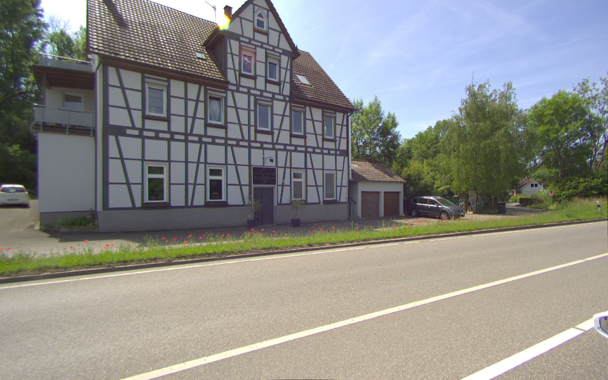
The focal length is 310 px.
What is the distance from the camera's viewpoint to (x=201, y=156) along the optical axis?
17.5m

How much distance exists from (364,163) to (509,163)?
1472 cm

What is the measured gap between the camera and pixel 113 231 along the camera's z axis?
47.0 ft

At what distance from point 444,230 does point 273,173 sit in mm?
11668

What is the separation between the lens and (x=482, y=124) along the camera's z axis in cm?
3037

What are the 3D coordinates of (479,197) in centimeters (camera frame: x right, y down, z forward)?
(1840, 53, 3307)

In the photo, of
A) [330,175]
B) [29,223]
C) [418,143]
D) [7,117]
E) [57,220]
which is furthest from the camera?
[418,143]

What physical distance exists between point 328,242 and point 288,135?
13680mm

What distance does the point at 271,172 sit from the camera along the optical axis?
20.1 meters

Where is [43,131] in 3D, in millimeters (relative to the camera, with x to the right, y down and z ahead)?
(-12493, -2792, 14848)

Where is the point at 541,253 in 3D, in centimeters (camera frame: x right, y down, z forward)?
(581, 145, 772)

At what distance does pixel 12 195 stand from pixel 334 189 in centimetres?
2246

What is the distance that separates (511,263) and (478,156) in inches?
1080

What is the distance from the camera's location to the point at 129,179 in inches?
609

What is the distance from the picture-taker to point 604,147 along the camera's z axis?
3847 centimetres

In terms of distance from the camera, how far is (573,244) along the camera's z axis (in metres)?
9.24

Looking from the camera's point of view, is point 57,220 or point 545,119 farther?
point 545,119

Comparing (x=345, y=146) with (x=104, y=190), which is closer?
(x=104, y=190)

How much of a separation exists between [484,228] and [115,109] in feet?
57.2

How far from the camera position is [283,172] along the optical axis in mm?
20794

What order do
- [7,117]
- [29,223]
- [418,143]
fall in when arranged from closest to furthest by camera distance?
[29,223]
[7,117]
[418,143]

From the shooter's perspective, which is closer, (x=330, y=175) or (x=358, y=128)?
(x=330, y=175)

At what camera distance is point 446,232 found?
11.2 m
